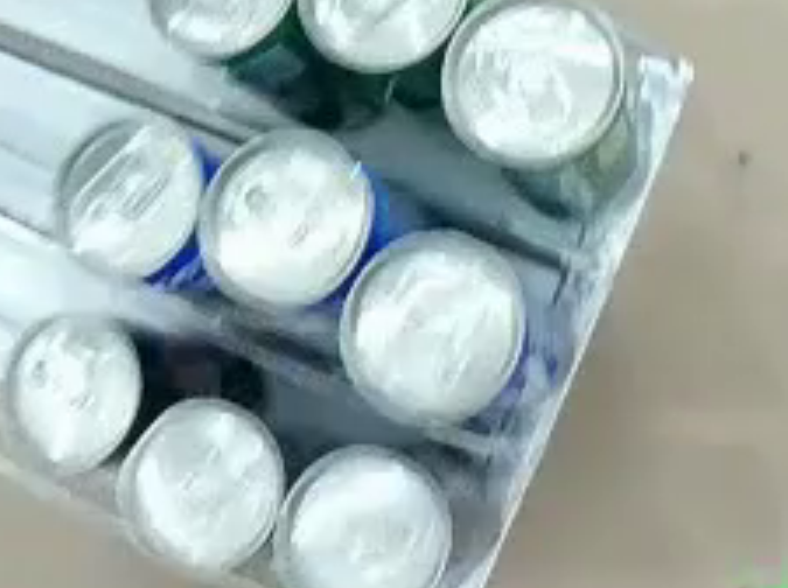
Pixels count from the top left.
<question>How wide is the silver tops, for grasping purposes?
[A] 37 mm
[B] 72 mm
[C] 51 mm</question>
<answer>[C]</answer>
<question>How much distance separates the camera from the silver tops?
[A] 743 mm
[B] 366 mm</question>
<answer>[B]</answer>
